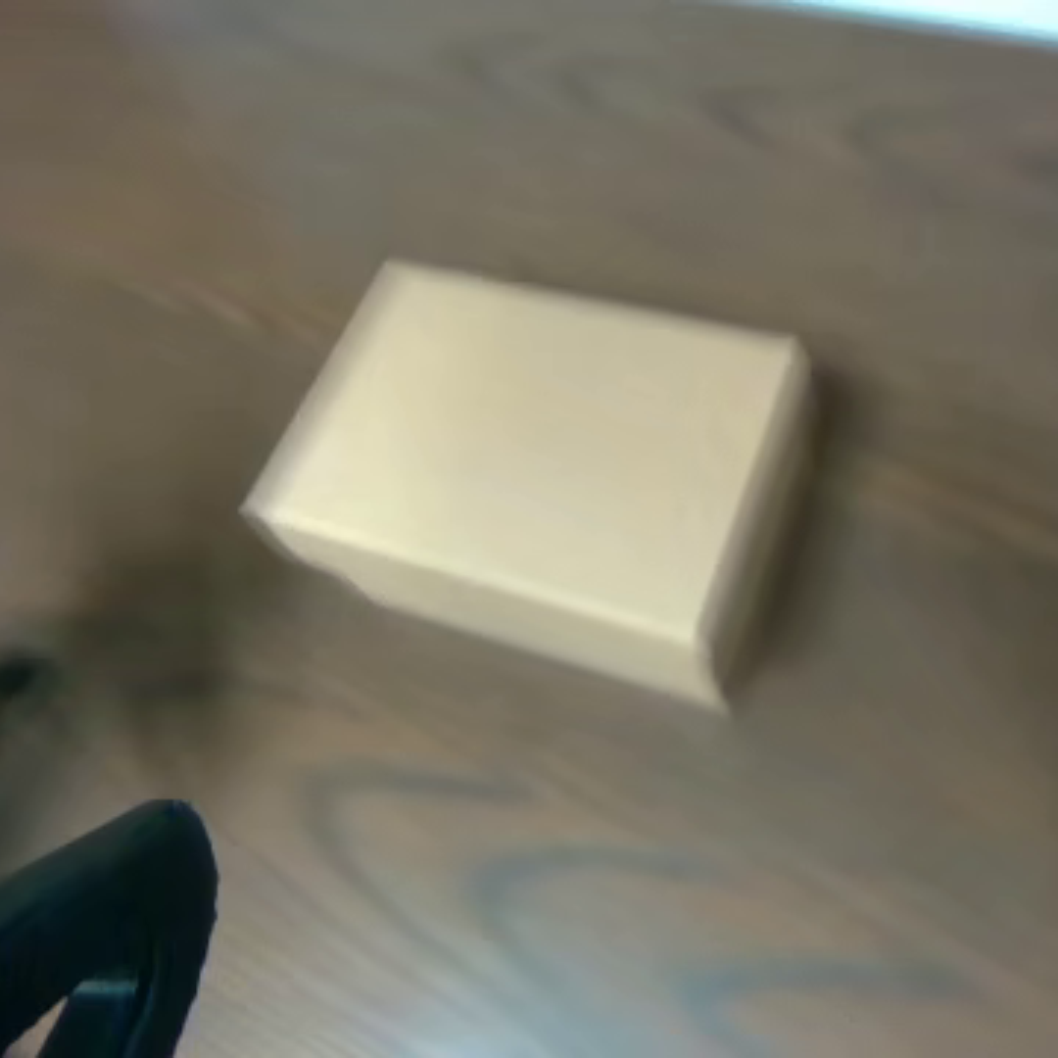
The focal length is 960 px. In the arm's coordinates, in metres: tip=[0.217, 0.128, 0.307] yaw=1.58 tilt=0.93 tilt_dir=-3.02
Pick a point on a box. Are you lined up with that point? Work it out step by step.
Box: pixel (536, 468)
Going straight down, the gripper lands at: (789, 993)
Error right in the image ≈ -0.086 m
Error up in the image ≈ 0.185 m
Image right, in the arm's axes = (cos(yaw), sin(yaw)) = (cos(1.58), sin(1.58)) = (-0.009, 1.000)
Image up, in the arm's axes = (-sin(yaw), cos(yaw)) = (-1.000, -0.009)
Move = error right * image right + error up * image up = -0.086 * (-0.009, 1.000) + 0.185 * (-1.000, -0.009) = (-0.184, -0.088) m
Target = tip + move = (0.217, 0.128) + (-0.184, -0.088) = (0.033, 0.040) m
Length of the move = sqrt((-0.184)^2 + (-0.088)^2) = 0.204 m
Lined up (within 0.02 m)? 0.204 >= 0.02, so no
